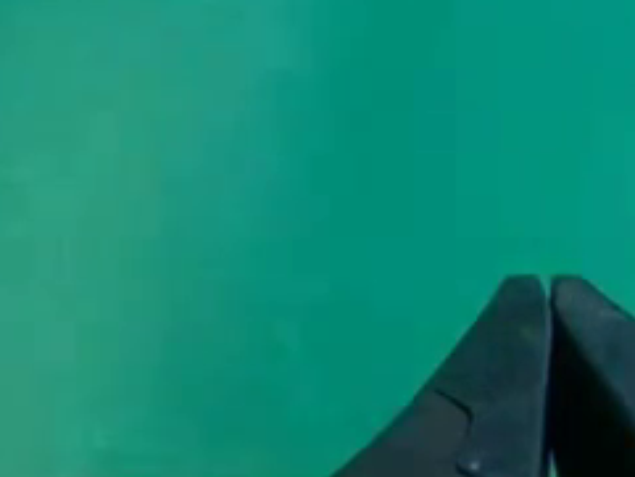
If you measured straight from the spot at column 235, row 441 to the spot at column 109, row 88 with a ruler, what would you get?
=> Close to 4.1in.
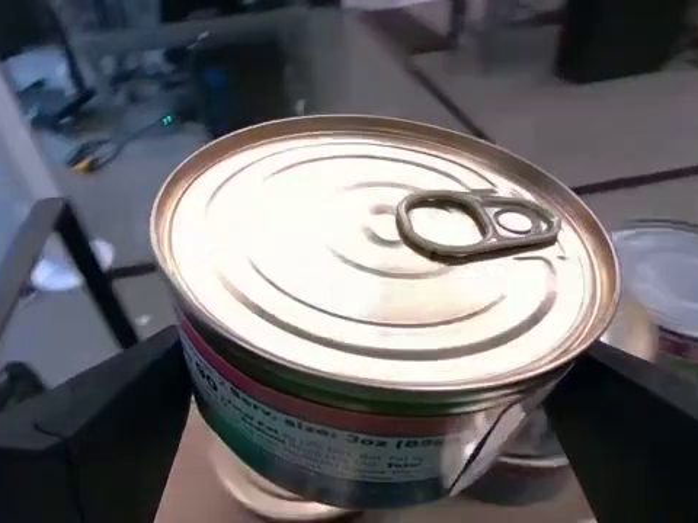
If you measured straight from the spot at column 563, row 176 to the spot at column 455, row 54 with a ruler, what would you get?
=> Close to 68.3in.
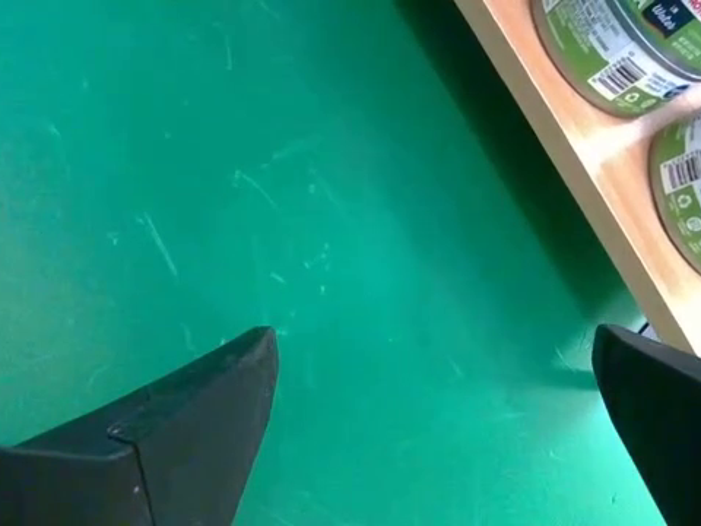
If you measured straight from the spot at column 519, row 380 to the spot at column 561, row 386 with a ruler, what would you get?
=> Close to 0.9in.
